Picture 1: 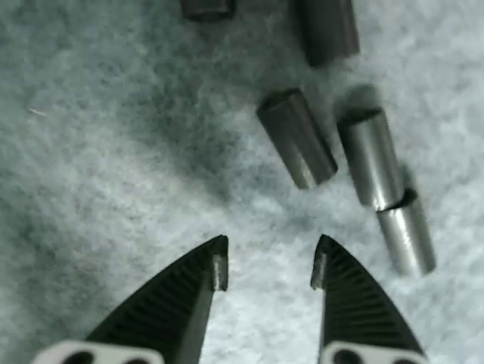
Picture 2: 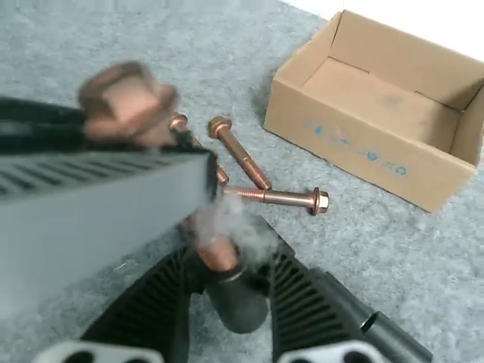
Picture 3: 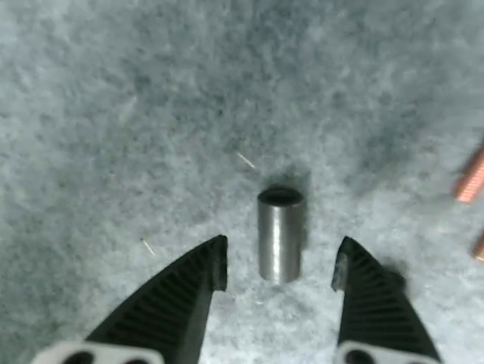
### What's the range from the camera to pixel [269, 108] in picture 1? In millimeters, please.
121 millimetres.

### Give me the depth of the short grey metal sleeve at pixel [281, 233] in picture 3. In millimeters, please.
129 millimetres.

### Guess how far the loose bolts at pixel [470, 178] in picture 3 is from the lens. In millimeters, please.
138 millimetres.

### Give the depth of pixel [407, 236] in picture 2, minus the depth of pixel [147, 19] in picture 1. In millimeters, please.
128 millimetres.

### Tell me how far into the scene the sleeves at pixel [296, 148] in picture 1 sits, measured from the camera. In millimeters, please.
125 millimetres.

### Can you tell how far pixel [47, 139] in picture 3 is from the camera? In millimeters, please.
123 millimetres.

